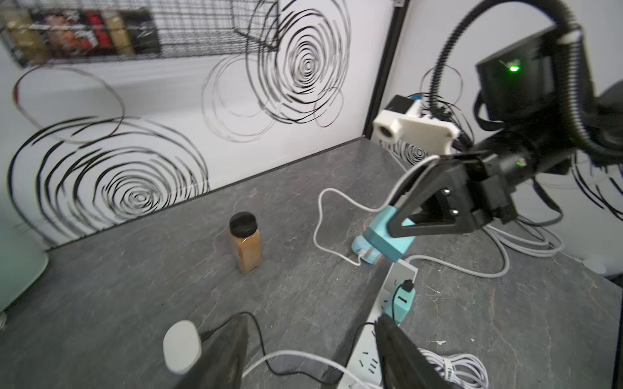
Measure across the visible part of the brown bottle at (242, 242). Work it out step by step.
Physical size ≈ 4.2 cm
Edge pixels: (233, 245), (259, 239)
Apparent size = √((259 − 233)² + (245 − 239)²) = 27 px
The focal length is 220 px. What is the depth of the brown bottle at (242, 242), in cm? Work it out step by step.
Distance = focal length × physical size / apparent size = 220 × 4.2 / 27 = 34.2 cm
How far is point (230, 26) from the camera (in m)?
0.429
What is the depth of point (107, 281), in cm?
36.7
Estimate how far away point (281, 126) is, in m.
0.625
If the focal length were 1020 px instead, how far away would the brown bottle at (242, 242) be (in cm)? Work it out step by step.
Distance = focal length × physical size / apparent size = 1020 × 4.2 / 27 = 158.7 cm
